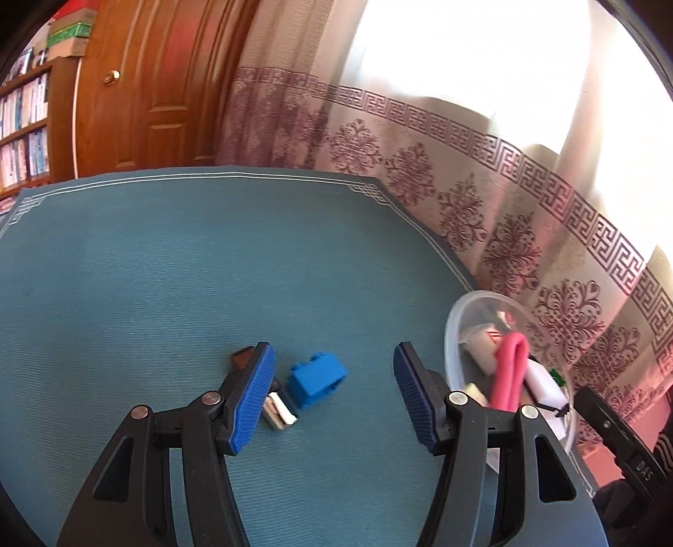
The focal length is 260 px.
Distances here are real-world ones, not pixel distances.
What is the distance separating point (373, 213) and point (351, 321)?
0.792 feet

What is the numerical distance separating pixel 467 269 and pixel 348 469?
34.2 centimetres

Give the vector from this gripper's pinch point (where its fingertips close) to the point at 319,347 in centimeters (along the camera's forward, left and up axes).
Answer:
(7.0, 1.1, -1.8)

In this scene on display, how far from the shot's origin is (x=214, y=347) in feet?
0.56

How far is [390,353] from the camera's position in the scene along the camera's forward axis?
0.707 feet

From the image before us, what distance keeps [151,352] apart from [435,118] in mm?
539

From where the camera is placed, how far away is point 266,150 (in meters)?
0.65

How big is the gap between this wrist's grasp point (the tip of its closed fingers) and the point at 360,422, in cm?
7.7

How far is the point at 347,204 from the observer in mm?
404

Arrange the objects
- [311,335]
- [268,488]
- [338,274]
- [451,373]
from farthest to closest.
[338,274]
[311,335]
[451,373]
[268,488]

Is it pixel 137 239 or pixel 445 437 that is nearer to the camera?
pixel 445 437

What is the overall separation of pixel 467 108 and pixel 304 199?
1.072 ft

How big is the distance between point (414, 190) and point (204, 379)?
479 millimetres

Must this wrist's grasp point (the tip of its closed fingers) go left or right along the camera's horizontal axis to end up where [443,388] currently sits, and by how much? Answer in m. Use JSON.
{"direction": "right", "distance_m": 0.041}

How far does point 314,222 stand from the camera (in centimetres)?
33.4

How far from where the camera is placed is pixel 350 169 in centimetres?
55.3

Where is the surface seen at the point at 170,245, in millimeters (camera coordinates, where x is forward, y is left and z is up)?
(227, 167, 37)

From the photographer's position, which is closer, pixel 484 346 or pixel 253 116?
pixel 484 346

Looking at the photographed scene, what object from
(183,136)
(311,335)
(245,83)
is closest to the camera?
(311,335)

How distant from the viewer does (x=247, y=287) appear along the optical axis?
22.2 centimetres

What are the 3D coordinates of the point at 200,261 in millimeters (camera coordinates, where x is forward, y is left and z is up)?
(225, 127, 19)

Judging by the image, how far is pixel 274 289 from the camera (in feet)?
0.75

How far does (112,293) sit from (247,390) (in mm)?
186

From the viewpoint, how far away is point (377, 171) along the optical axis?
1.765ft

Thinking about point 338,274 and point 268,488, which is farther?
point 338,274

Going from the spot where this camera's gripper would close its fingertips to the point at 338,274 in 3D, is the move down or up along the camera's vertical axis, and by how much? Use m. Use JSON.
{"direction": "up", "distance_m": 0.042}

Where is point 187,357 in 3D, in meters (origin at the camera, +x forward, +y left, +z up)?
(0.158, 0.104, -0.054)
